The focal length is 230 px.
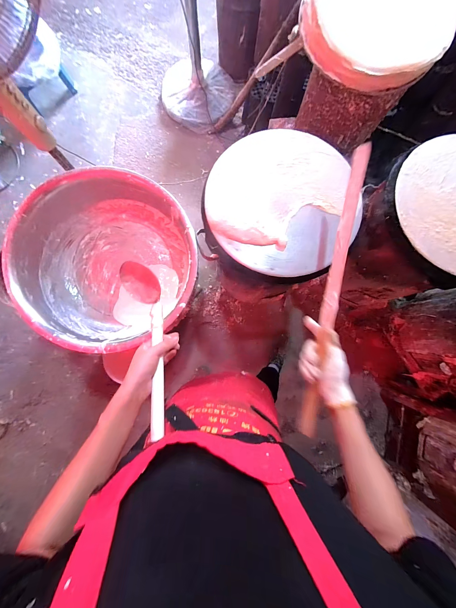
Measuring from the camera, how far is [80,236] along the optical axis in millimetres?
793

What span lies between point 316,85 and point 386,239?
0.52m

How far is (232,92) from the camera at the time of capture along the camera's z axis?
1503mm

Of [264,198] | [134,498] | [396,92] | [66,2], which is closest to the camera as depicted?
[134,498]

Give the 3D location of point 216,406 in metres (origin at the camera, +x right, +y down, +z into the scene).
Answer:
(-0.024, 0.207, 0.468)

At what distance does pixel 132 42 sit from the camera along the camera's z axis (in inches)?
62.58

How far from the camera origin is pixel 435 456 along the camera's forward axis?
88.6cm

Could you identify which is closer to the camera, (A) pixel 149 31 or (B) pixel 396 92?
(B) pixel 396 92

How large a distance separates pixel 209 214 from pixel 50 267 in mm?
575

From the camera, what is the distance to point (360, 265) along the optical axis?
29.36 inches

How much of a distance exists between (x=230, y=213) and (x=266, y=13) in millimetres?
1324

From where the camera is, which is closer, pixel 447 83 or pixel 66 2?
pixel 447 83

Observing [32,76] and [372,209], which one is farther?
[32,76]

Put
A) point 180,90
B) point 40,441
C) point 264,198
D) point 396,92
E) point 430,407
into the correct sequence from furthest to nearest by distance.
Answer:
1. point 180,90
2. point 40,441
3. point 430,407
4. point 396,92
5. point 264,198

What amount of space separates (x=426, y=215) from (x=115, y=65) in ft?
6.84

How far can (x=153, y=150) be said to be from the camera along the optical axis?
145.7 cm

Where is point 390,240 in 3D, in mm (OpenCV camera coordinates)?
(425, -167, 607)

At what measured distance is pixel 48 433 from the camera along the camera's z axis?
4.017 feet

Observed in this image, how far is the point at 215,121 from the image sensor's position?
1.43m

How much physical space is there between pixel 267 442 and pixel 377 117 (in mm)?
957

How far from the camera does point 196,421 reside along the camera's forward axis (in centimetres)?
40.6

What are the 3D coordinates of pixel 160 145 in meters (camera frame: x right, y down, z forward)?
(-0.427, -0.999, 1.465)

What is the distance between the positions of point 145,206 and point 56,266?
1.155 feet
